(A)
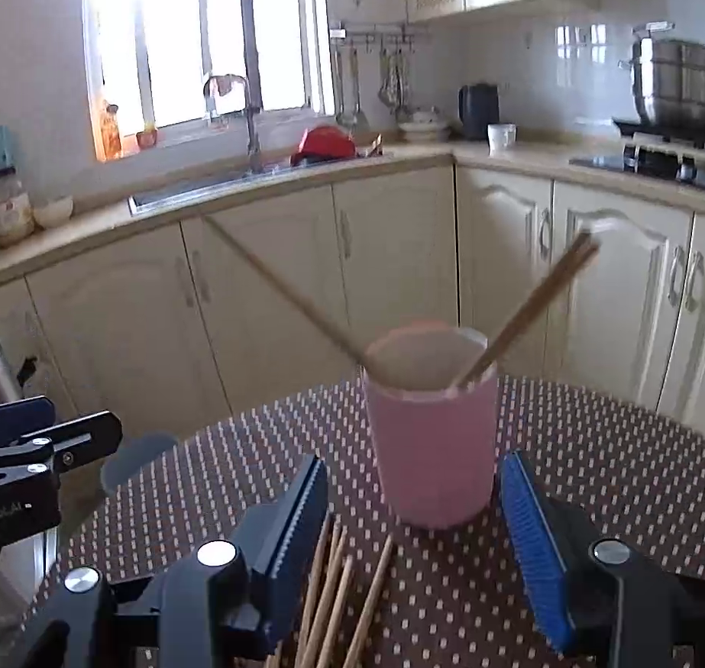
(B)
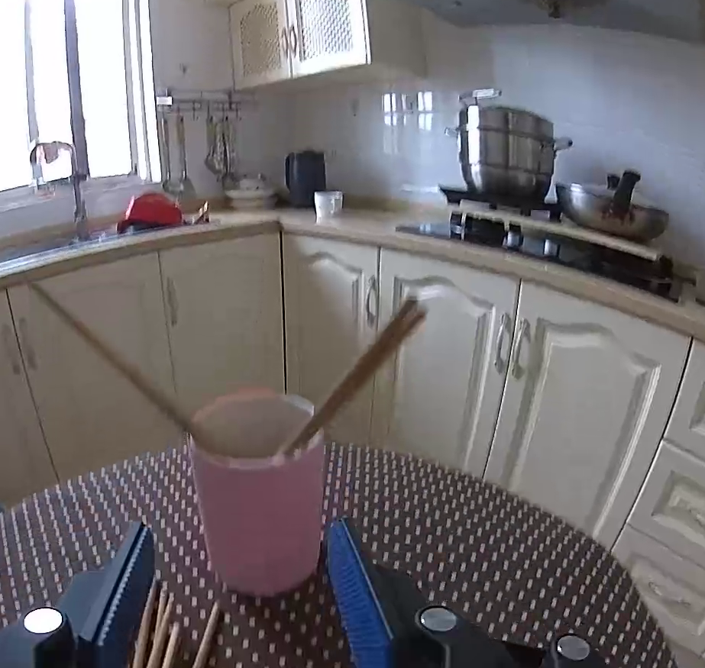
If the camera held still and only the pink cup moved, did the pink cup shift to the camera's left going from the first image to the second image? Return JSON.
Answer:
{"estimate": "yes"}
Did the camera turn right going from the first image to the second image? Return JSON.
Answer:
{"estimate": "yes"}
